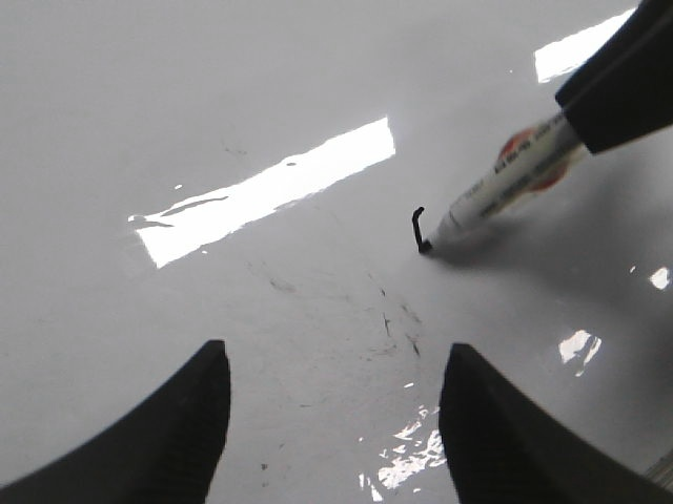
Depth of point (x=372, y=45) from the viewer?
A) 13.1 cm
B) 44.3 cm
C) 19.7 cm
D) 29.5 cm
D) 29.5 cm
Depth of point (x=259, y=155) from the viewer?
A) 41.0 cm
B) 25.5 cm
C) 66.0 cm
B) 25.5 cm
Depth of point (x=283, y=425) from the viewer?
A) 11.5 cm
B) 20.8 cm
B) 20.8 cm
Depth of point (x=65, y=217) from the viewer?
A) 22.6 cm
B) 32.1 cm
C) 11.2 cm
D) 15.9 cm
A) 22.6 cm
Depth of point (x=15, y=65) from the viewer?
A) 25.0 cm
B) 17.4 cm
A) 25.0 cm
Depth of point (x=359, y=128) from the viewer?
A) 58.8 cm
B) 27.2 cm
B) 27.2 cm
